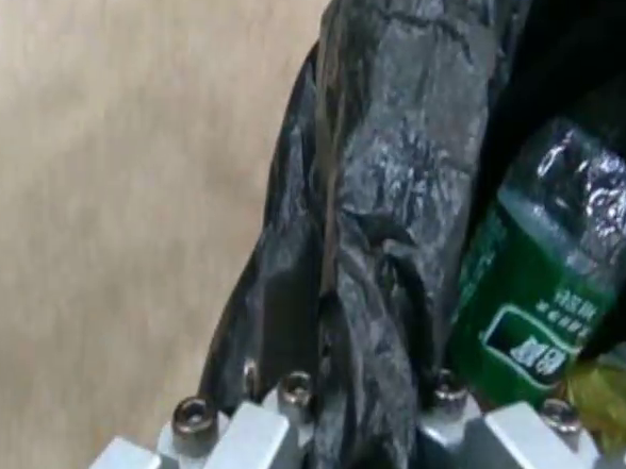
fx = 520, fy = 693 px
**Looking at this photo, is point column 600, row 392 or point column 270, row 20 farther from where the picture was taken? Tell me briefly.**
My answer is point column 270, row 20.

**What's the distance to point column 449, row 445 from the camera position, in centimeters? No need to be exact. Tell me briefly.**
9 centimeters from the camera.

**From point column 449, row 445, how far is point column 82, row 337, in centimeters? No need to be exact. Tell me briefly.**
They're about 30 centimeters apart.

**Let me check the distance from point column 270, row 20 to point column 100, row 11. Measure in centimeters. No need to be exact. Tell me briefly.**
Estimated: 15 centimeters.

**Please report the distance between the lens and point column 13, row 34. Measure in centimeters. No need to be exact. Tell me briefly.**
39 centimeters, roughly.

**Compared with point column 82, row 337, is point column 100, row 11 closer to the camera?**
No.

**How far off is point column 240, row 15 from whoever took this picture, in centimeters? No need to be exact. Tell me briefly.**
About 47 centimeters from the camera.

